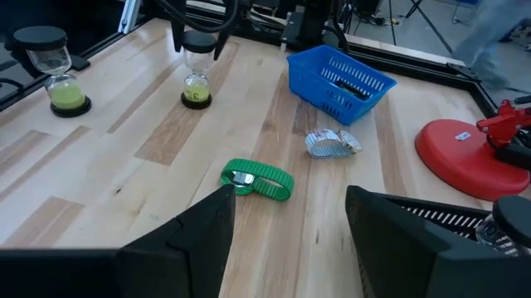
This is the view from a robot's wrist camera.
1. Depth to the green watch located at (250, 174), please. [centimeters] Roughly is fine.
29 cm
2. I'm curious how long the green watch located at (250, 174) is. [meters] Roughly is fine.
0.08 m
